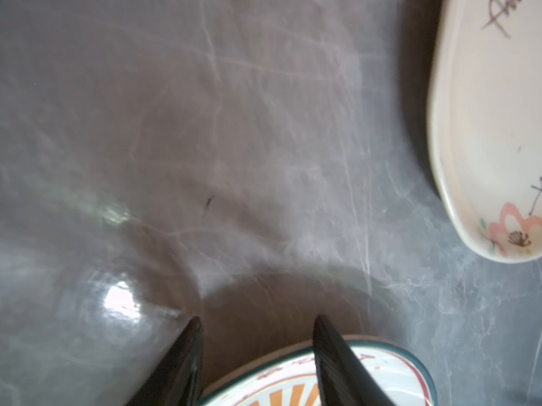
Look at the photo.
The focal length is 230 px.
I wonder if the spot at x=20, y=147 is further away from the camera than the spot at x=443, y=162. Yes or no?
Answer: no
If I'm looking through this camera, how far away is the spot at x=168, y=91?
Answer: 7.9 cm, roughly.
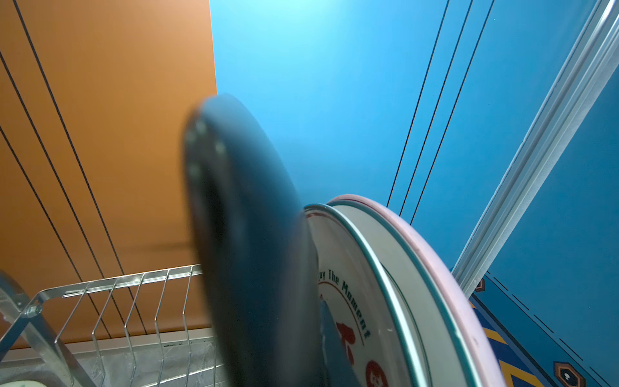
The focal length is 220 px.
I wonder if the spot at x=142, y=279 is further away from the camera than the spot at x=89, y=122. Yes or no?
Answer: no
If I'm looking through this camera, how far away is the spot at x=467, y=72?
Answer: 35.5 cm, roughly.
